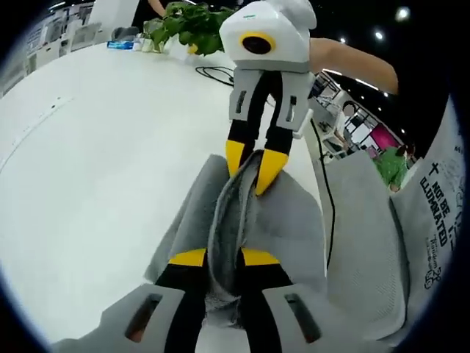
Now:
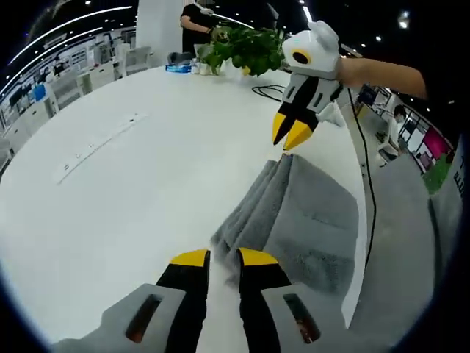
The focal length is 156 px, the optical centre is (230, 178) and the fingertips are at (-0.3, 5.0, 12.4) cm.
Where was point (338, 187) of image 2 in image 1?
[299, 187]
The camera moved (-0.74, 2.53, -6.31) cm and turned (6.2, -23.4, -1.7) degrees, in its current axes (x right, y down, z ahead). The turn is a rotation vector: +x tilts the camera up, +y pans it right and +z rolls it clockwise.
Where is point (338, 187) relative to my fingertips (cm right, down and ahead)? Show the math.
In image 1: (299, 187)
Lens distortion: too large to triangulate
Estimated depth: about 19.4 cm
Right of the camera: about 16.5 cm
Down from the camera: about 1.2 cm
Offset = (right, down, depth) - fingertips = (16.5, 1.2, 19.4) - (-0.3, 5.0, 12.4) = (16.8, -3.8, 7.0) cm
Would the fingertips close on that exact spot? no
